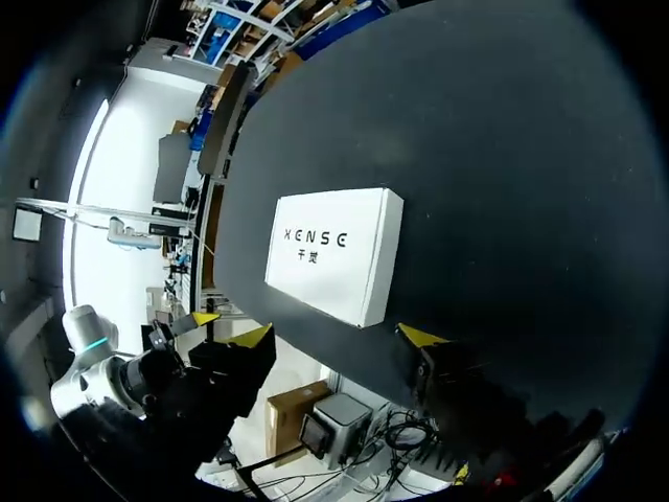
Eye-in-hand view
> Could you figure out which of the point at <366, 85> and the box seen at <335, 267> is farther away? Reply in plain English.
Farther: the point at <366, 85>
> Could you figure out which of the point at <203, 213> and the point at <176, 191> is farther away? Reply in plain English.
Farther: the point at <176, 191>
> Could you figure out which of the point at <297, 173> and the point at <454, 141> is farther away? Reply in plain English.
Farther: the point at <297, 173>
> What's the 3D distance the box seen at <335, 267> to the point at <297, 173>? Reply in plain English.
About 23.0 cm.
> How far into the scene is the point at <397, 266>, counting from the camera? Reply in plain English.
Around 23.1 cm.
> Find the distance between the point at <429, 201> and the camera. Reply in plain English.
Estimated at 21.3 cm.
> How far is the point at <429, 201> away from the point at <397, 266>? Reply in plain English.
Somewhere around 7.7 cm.
> Can you measure the point at <454, 141> to the point at <203, 213>? Reply in plain English.
141.5 cm
